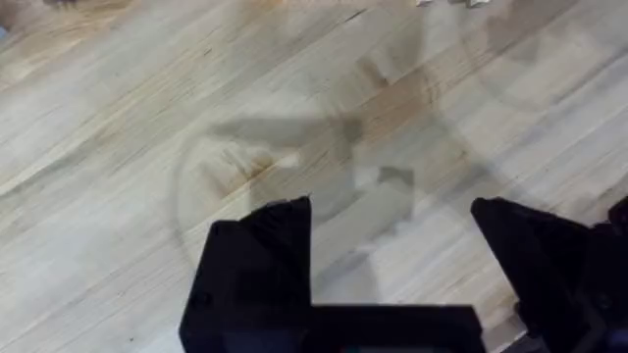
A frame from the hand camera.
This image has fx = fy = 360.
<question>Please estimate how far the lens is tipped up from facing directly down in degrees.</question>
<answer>approx. 6°</answer>
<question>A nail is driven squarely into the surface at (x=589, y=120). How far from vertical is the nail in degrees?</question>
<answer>approx. 0°</answer>
